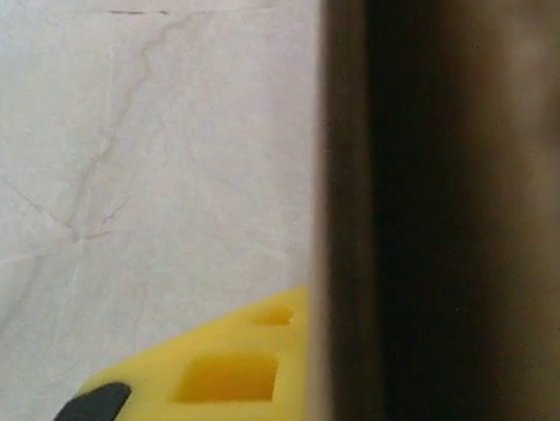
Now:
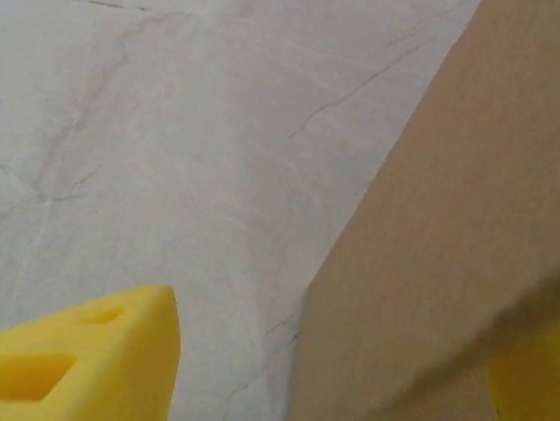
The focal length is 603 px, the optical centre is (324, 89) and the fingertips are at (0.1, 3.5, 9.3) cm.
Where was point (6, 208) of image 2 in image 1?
[44, 250]
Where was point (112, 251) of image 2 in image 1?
[143, 288]
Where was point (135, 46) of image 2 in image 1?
[157, 58]
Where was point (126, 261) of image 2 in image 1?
[157, 297]
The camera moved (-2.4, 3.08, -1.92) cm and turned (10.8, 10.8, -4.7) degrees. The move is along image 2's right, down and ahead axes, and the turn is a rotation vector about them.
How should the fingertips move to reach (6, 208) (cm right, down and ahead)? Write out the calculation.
Match in image 1: (44, 250)
Lens distortion: small
Corrected for the turn = (44, 250) rotated by (-10.8, -10.8, 4.7) degrees = (-159, 375)
Parallax in y = 375 − 208 = 167 px
Pixels from centre = 375 − 89 = 286 px
Depth = (focal length × move down − pixels from centre × move ahead) / parallax = (603 × 3.08 − 286 × (-1.92)) / 167 = (1857.24 − (-549.12)) / 167 = 2406.36 / 167 = 14.4 cm
Right of the camera = (x − centre x) × depth / focal length = (6 − 324) × 14.4 / 603 = -7.6 cm
Down from the camera = (y − centre y) × depth / focal length = (208 − 89) × 14.4 / 603 = 2.8 cm
Offset = (right, down, depth) − fingertips = (-7.6, 2.8, 14.4) − (0.1, 3.5, 9.3) = (-7.7, -0.7, 5.1) cm
If I closed now, would that point be between the fingertips? no
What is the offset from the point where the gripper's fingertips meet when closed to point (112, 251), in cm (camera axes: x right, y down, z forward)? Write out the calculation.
Match in image 1: (143, 288)
Lens distortion: small
Corrected for the turn = (143, 288) rotated by (-10.8, -10.8, 4.7) degrees = (-38, 425)
Parallax in y = 425 − 251 = 174 px
Pixels from centre = 425 − 89 = 336 px
Depth = (focal length × move down − pixels from centre × move ahead) / parallax = (603 × 3.08 − 336 × (-1.92)) / 174 = (1857.24 − (-645.12)) / 174 = 2502.36 / 174 = 14.4 cm
Right of the camera = (x − centre x) × depth / focal length = (112 − 324) × 14.4 / 603 = -5.1 cm
Down from the camera = (y − centre y) × depth / focal length = (251 − 89) × 14.4 / 603 = 3.9 cm
Offset = (right, down, depth) − fingertips = (-5.1, 3.9, 14.4) − (0.1, 3.5, 9.3) = (-5.2, 0.4, 5.1) cm
If I closed now, would that point be between the fingertips? no
